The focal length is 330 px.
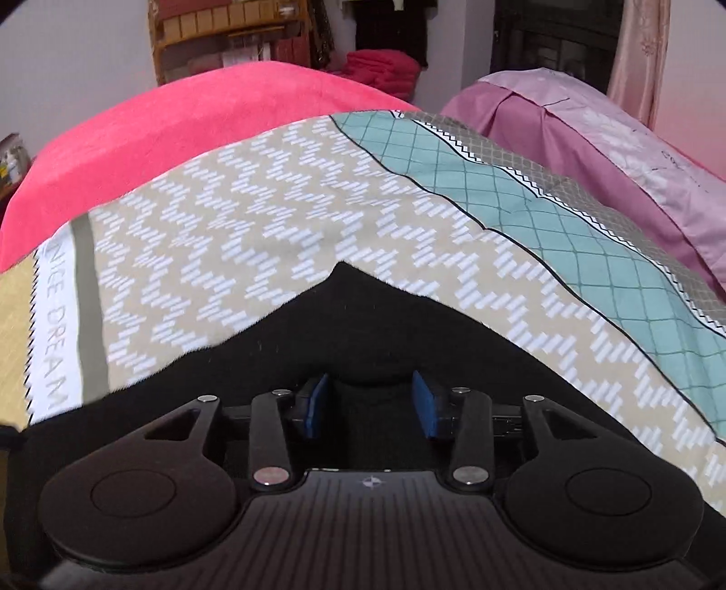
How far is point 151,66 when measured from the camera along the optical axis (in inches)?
42.98

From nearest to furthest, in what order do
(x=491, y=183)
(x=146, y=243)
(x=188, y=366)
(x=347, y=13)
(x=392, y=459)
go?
(x=392, y=459) → (x=188, y=366) → (x=146, y=243) → (x=491, y=183) → (x=347, y=13)

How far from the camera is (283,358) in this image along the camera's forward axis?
0.145 m

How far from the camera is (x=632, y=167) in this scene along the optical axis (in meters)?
0.507

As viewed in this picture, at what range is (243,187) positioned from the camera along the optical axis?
26.7cm

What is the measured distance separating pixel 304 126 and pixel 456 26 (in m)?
1.664

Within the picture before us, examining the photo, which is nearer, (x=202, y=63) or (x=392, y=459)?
(x=392, y=459)

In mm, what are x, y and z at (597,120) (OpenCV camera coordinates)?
(545, -424, 601)

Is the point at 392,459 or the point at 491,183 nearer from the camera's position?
the point at 392,459

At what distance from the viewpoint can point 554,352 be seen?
16.8 cm

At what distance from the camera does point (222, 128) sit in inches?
11.62

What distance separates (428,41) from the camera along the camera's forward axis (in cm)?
148.7

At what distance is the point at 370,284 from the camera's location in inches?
7.79

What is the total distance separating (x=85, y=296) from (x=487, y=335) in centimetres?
27.4

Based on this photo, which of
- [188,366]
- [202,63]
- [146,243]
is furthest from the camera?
[202,63]

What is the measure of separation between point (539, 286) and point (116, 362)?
0.866 ft

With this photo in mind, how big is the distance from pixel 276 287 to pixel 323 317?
44 mm

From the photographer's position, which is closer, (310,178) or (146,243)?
(146,243)

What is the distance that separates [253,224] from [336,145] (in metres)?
0.131

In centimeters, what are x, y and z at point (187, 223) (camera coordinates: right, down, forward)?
(-14.7, -5.9, 23.9)

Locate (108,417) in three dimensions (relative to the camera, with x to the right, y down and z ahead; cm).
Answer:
(-12.1, 5.6, 11.3)

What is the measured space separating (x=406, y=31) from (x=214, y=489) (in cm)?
208.9

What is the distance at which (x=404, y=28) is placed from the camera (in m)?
1.451
